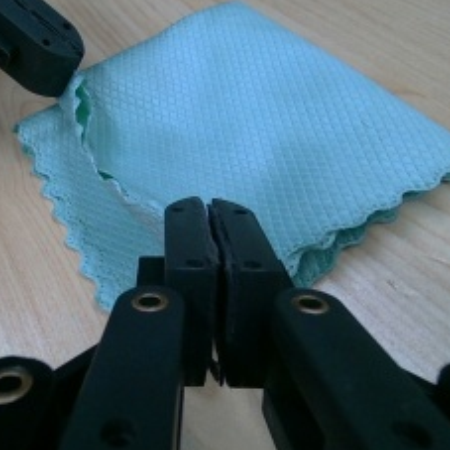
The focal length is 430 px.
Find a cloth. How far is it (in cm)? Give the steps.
Location: (225, 113)
Opposite edges: (70, 243), (376, 84)
Apparent size = √((376 - 70)² + (243 - 84)²) = 345 px
Physical size ≈ 12.8 cm
Distance = focal length · physical size / apparent size = 430 · 12.8 / 345 = 16.0 cm
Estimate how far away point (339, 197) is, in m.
0.14
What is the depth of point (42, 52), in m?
0.14
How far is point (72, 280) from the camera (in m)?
0.14
